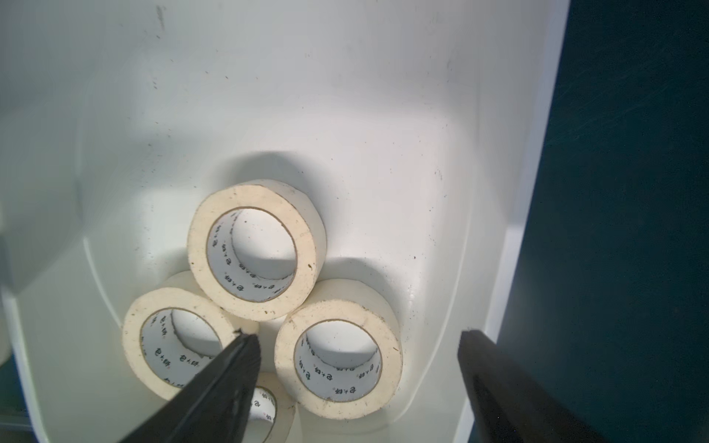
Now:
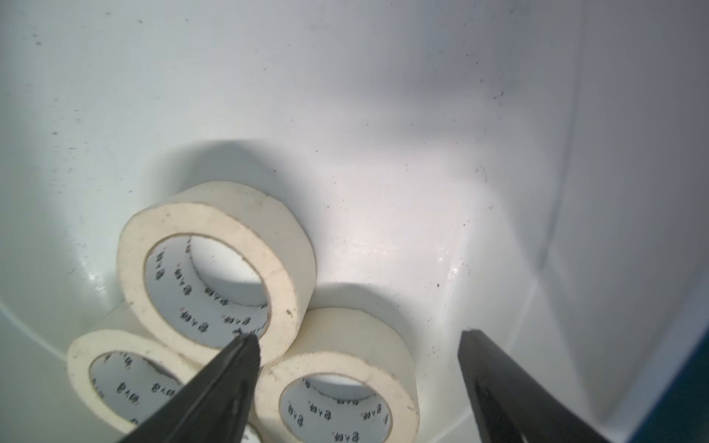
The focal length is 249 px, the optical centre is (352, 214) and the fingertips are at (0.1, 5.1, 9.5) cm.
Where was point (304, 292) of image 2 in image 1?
[319, 256]
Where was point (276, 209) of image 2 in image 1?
[303, 197]
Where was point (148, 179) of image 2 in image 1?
[209, 178]
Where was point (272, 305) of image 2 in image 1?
[298, 261]
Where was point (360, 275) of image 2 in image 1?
[358, 251]
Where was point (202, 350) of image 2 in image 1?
[239, 303]
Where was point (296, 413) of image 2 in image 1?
[304, 369]
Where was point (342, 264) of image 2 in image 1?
[346, 242]
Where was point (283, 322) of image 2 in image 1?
[305, 274]
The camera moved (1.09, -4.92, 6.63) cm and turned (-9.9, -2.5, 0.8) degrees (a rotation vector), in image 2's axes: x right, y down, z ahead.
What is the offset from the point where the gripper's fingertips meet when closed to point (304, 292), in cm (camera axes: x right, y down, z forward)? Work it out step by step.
Match in image 1: (319, 256)
Lens distortion: small
Without the rotation = (319, 256) rotated by (9.9, 2.5, -0.8) degrees = (331, 213)
Shift in y = 213 - 292 = -79 px
Pixels from centre = 213 - 214 = -1 px
Depth = (focal length · move down - pixels from centre · move ahead) / shift = (249 · (-4.92) - (-1) · 6.63) / (-79) = (-1225.08 - (-6.63)) / (-79) = -1218.45 / (-79) = 15.4 cm
Right of the camera ≈ -3.0 cm
Down from the camera ≈ 4.5 cm
Offset = (right, down, depth) - fingertips = (-3.0, 4.5, 15.4) - (0.1, 5.1, 9.5) = (-3.1, -0.6, 5.9) cm
Is that point where the fingertips would close? no
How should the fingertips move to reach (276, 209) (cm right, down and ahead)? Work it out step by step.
Match in image 1: (303, 197)
Lens distortion: small
Without the rotation = (303, 197) rotated by (9.9, 2.5, -0.8) degrees = (313, 154)
Shift in y = 154 - 209 = -55 px
Pixels from centre = 154 - 214 = -60 px
Depth = (focal length · move down - pixels from centre · move ahead) / shift = (249 · (-4.92) - (-60) · 6.63) / (-55) = (-1225.08 - (-397.8)) / (-55) = -827.28 / (-55) = 15.0 cm
Right of the camera = (x - centre x) · depth / focal length = (276 - 352) · 15.0 / 249 = -4.6 cm
Down from the camera = (y - centre y) · depth / focal length = (209 - 214) · 15.0 / 249 = -0.3 cm
Offset = (right, down, depth) - fingertips = (-4.6, -0.3, 15.0) - (0.1, 5.1, 9.5) = (-4.7, -5.4, 5.5) cm
Is that point where the fingertips would close? no
